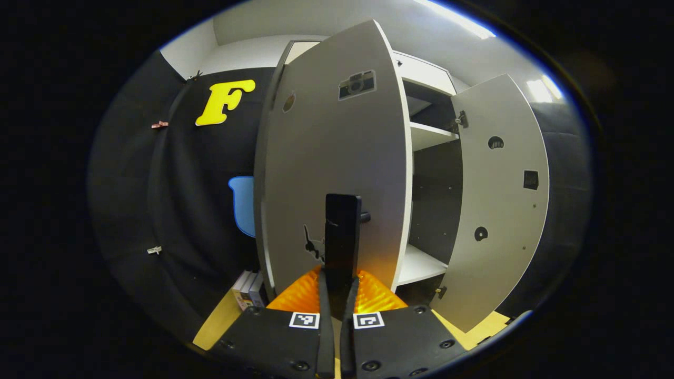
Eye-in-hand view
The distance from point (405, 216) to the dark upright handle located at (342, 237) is 50 millimeters.
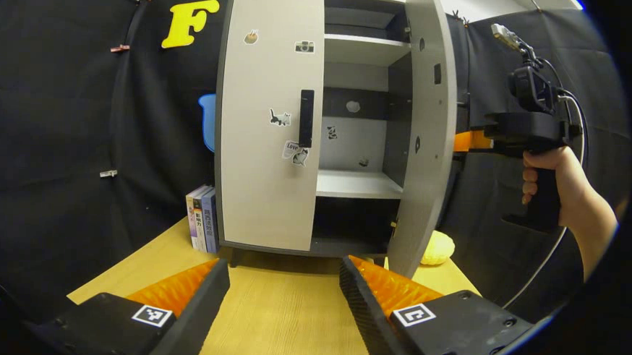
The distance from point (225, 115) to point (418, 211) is 519 millimeters.
